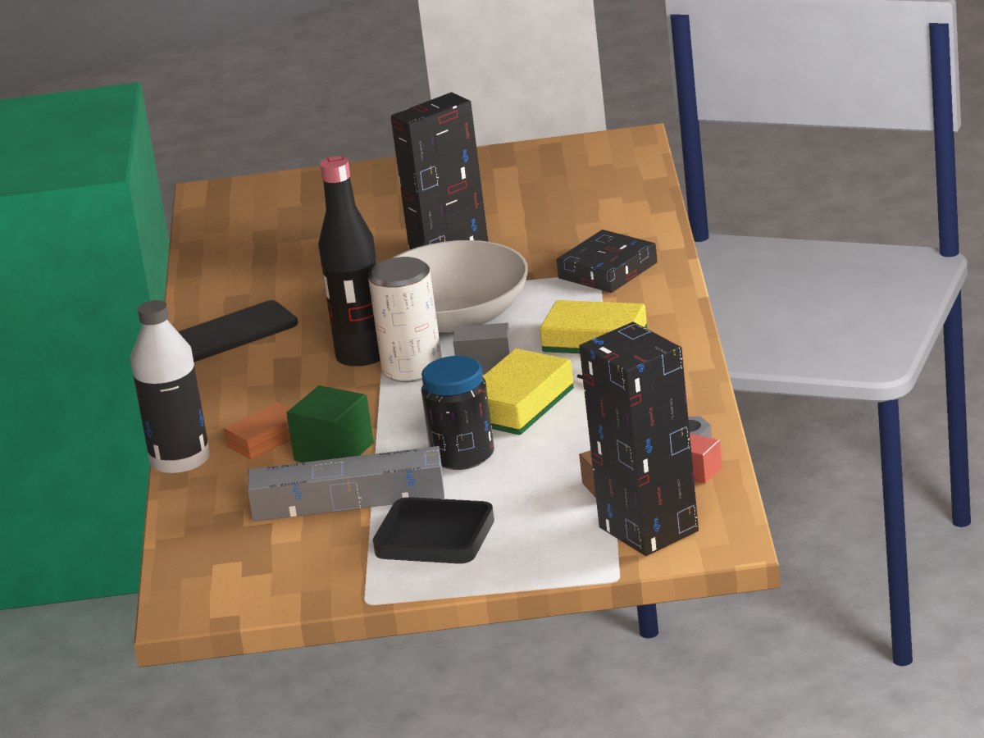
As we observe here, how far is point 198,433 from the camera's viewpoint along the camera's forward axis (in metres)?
3.176

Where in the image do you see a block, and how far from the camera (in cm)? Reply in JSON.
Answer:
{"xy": [483, 343], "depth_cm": 327.4}

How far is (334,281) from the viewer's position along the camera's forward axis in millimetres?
3296

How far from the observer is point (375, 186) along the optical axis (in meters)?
3.752

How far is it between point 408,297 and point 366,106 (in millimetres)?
3147

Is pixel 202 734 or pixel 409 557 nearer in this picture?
pixel 409 557

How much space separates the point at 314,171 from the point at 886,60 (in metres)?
0.964

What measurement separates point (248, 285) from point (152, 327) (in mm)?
436

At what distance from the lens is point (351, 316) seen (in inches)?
130.39

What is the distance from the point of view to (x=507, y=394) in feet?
10.409

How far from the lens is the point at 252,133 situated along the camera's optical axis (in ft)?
20.645

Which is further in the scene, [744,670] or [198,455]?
[744,670]

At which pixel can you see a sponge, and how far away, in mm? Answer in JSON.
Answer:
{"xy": [585, 322], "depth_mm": 3305}

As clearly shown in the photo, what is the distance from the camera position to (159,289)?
466.5 cm

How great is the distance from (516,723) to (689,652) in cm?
28.9

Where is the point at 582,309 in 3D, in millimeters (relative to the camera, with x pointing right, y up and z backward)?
(98, 65, -3333)

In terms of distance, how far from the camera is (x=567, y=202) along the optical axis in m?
3.650

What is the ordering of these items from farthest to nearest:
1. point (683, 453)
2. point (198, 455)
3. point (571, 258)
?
point (571, 258), point (198, 455), point (683, 453)

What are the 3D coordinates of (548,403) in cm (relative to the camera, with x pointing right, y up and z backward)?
(6.0, -3.6, -320.6)
